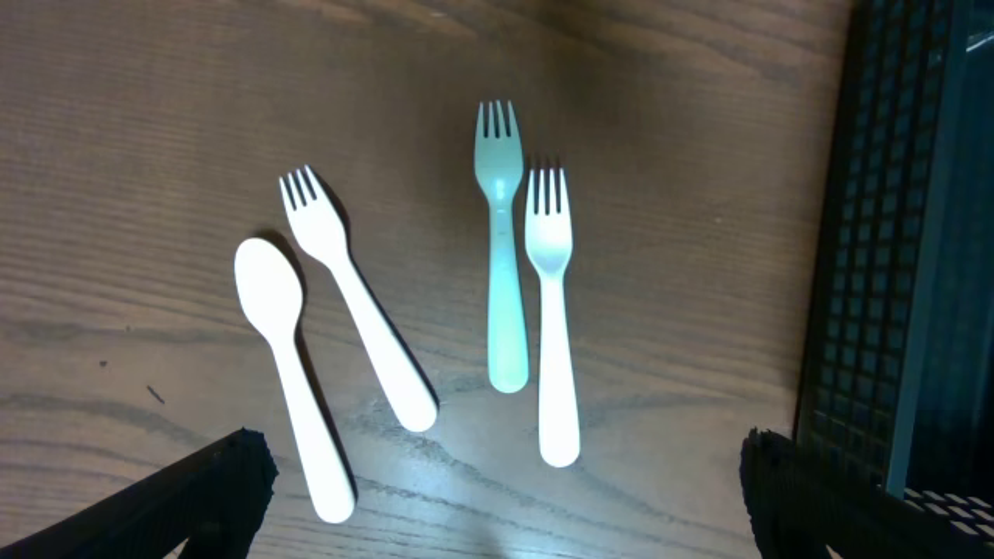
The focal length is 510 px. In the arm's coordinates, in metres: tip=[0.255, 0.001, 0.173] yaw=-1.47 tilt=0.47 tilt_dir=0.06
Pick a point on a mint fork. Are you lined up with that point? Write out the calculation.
Mint fork: pixel (499, 162)
Going straight down, the gripper lands at: (490, 347)
Error right in the picture ≈ 0.002 m
Error up in the picture ≈ 0.100 m
Picture right, in the arm's axes = (cos(yaw), sin(yaw)) = (cos(-1.47), sin(-1.47)) = (0.101, -0.995)
Picture up, in the arm's axes = (-sin(yaw), cos(yaw)) = (0.995, 0.101)
Move = error right × picture right + error up × picture up = 0.002 × (0.101, -0.995) + 0.100 × (0.995, 0.101) = (0.100, 0.008) m
Target = tip + move = (0.255, 0.001) + (0.100, 0.008) = (0.355, 0.009) m
Distance to move = √(0.100² + 0.008²) = 0.100 m
Lined up (within 0.02 m)? 0.100 ≥ 0.02, so no
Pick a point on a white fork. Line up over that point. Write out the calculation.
White fork: pixel (547, 215)
Going straight down, the gripper lands at: (490, 347)
Error right in the picture ≈ 0.030 m
Error up in the picture ≈ 0.073 m
Picture right, in the arm's axes = (cos(yaw), sin(yaw)) = (cos(-1.47), sin(-1.47)) = (0.101, -0.995)
Picture up, in the arm's axes = (-sin(yaw), cos(yaw)) = (0.995, 0.101)
Move = error right × picture right + error up × picture up = 0.030 × (0.101, -0.995) + 0.073 × (0.995, 0.101) = (0.076, -0.022) m
Target = tip + move = (0.255, 0.001) + (0.076, -0.022) = (0.331, -0.021) m
Distance to move = √(0.076² + (-0.022)²) = 0.079 m
Lined up before the move (within 0.02 m)? 0.079 ≥ 0.02, so no
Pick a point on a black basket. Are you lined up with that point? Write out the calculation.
Black basket: pixel (895, 404)
Going straight down, the gripper lands at: (490, 347)
Error right in the picture ≈ 0.167 m
Error up in the picture ≈ -0.013 m
Picture right, in the arm's axes = (cos(yaw), sin(yaw)) = (cos(-1.47), sin(-1.47)) = (0.101, -0.995)
Picture up, in the arm's axes = (-sin(yaw), cos(yaw)) = (0.995, 0.101)
Move = error right × picture right + error up × picture up = 0.167 × (0.101, -0.995) + (-0.013) × (0.995, 0.101) = (0.004, -0.167) m
Target = tip + move = (0.255, 0.001) + (0.004, -0.167) = (0.259, -0.166) m
Distance to move = √(0.004² + (-0.167)²) = 0.167 m
Lined up (within 0.02 m)? 0.167 ≥ 0.02, so no
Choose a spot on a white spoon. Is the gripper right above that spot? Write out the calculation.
White spoon: pixel (271, 294)
Going straight down, the gripper lands at: (490, 347)
Error right in the picture ≈ -0.120 m
Error up in the picture ≈ 0.028 m
Picture right, in the arm's axes = (cos(yaw), sin(yaw)) = (cos(-1.47), sin(-1.47)) = (0.101, -0.995)
Picture up, in the arm's axes = (-sin(yaw), cos(yaw)) = (0.995, 0.101)
Move = error right × picture right + error up × picture up = -0.120 × (0.101, -0.995) + 0.028 × (0.995, 0.101) = (0.016, 0.122) m
Target = tip + move = (0.255, 0.001) + (0.016, 0.122) = (0.271, 0.123) m
Distance to move = √(0.016² + 0.122²) = 0.123 m
Lined up (within 0.02 m)? 0.123 ≥ 0.02, so no
